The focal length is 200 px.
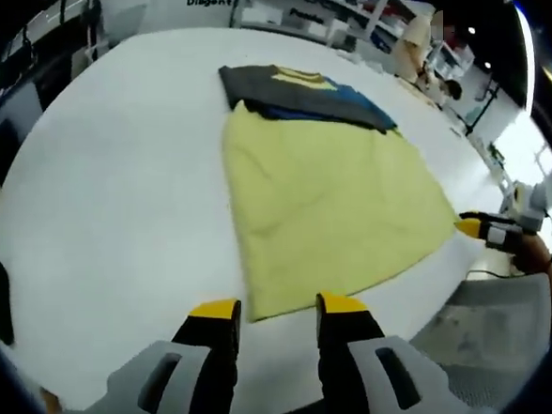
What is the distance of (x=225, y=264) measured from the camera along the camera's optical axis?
13.4 centimetres

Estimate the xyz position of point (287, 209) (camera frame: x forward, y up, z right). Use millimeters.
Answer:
(170, -2, 10)

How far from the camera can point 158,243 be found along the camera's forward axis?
0.127 metres

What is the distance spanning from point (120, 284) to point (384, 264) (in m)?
0.223

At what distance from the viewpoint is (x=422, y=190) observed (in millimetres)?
257

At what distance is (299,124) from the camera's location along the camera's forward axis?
0.813 ft

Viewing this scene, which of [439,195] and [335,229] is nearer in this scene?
[335,229]

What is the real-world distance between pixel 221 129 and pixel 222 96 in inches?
3.34

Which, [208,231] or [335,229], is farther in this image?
[335,229]

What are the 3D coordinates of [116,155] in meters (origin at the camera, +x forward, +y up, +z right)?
(0.155, 0.054, -0.167)

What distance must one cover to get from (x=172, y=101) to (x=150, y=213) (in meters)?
0.176

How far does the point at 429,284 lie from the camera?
0.164 meters

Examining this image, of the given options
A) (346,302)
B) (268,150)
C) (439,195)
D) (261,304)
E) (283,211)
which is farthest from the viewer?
(439,195)

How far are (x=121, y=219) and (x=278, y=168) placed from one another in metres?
0.152

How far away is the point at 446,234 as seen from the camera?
0.219m

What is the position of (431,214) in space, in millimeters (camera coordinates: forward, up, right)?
(229, -12, 229)

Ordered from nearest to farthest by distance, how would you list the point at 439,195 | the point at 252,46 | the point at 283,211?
the point at 283,211 → the point at 439,195 → the point at 252,46

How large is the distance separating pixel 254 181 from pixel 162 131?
12.4 cm

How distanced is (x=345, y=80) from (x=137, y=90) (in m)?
0.520

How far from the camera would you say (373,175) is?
23.2 cm

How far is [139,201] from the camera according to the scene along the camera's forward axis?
139mm

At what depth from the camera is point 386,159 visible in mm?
265
